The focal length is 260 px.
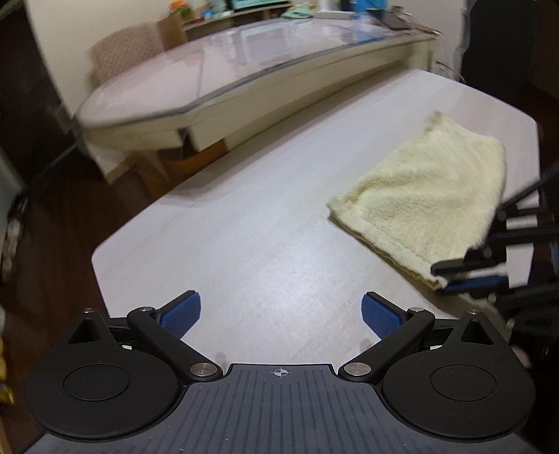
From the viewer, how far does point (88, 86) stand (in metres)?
1.084

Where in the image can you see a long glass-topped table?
(244, 70)

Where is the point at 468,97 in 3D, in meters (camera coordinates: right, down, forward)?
(0.413, -0.295, 0.410)

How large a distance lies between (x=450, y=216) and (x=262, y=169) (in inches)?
8.94

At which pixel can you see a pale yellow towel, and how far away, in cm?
(426, 203), 24.7 cm

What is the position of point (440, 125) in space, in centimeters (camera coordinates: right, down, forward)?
(25.1, -16.6, 33.2)

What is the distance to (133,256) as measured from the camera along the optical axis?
0.854ft

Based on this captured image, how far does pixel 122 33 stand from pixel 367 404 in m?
1.726

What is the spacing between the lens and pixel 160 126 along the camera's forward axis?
279mm

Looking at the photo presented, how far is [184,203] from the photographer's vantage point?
0.302 metres

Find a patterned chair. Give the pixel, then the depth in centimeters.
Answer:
(122, 48), 100.4 centimeters

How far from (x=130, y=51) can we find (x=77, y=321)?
1645 mm

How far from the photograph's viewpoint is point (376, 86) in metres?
0.452

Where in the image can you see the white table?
[244, 236]

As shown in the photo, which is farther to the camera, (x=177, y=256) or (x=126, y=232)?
(x=126, y=232)

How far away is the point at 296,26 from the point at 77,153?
2.714 meters

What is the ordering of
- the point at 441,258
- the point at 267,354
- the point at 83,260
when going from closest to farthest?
the point at 267,354 < the point at 441,258 < the point at 83,260

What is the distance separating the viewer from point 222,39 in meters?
0.643

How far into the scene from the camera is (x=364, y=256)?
22.1 cm

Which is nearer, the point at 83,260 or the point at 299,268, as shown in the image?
the point at 299,268

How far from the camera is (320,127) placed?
367mm
